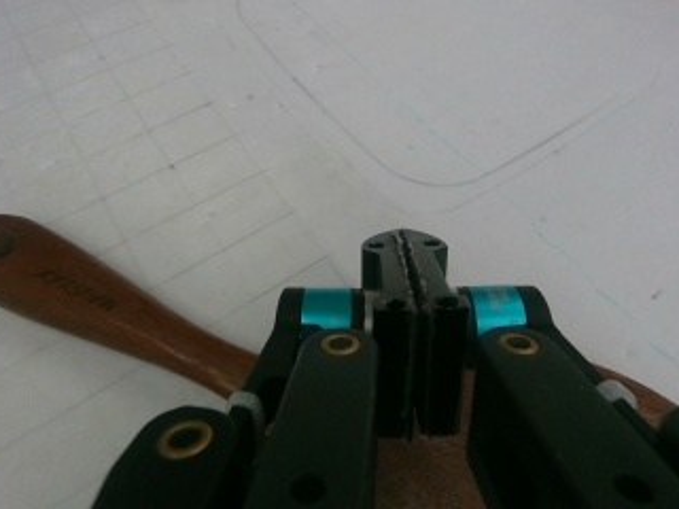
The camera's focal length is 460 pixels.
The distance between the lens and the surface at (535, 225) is fourteen centimetres.
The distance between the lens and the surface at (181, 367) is twelve centimetres.
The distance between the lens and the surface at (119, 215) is fourteen centimetres.
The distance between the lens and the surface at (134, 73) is eighteen centimetres.
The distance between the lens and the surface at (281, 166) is fifteen centimetres.
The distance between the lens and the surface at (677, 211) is fourteen centimetres.
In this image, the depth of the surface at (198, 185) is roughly fifteen centimetres.
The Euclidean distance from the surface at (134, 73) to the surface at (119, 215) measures seven centimetres.
